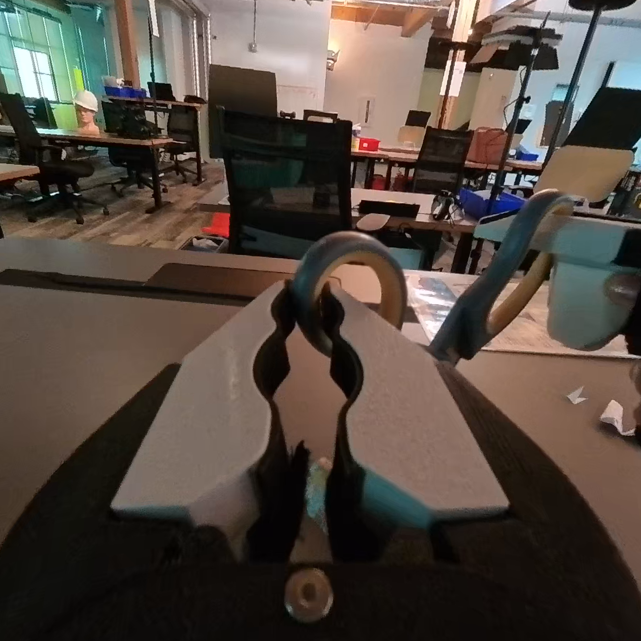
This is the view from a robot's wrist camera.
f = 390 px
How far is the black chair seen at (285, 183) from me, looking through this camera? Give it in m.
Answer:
about 1.267 m
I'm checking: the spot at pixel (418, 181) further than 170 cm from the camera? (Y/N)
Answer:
Y
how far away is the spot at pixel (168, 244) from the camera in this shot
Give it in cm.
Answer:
about 328.1 cm
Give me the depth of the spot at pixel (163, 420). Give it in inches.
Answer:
about 3.1 in
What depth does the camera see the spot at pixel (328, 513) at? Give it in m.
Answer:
about 0.229 m
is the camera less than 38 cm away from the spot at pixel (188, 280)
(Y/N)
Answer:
N
